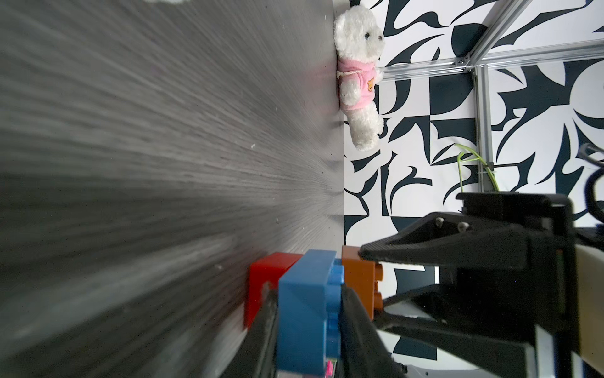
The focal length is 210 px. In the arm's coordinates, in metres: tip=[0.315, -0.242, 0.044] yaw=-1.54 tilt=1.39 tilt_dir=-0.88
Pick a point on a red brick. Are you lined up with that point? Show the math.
Red brick: at (265, 278)
Where the gripper would land, going straight down: (247, 296)
Gap right in the picture ≈ 0.000 m
Gap up in the picture ≈ 0.008 m
Picture right, in the arm's axes = (cos(yaw), sin(yaw)) = (cos(-1.54), sin(-1.54)) = (0.031, -1.000)
Picture up, in the arm's axes = (-sin(yaw), cos(yaw)) = (1.000, 0.031)
Move = gap right × picture right + gap up × picture up = 0.000 × (0.031, -1.000) + 0.008 × (1.000, 0.031) = (0.008, 0.000) m
New position = tip + move = (0.315, -0.242) + (0.008, 0.000) = (0.323, -0.242) m
Length of the move = √(0.008² + 0.000²) = 0.008 m
Lined up (within 0.02 m)? 0.008 < 0.02, so yes
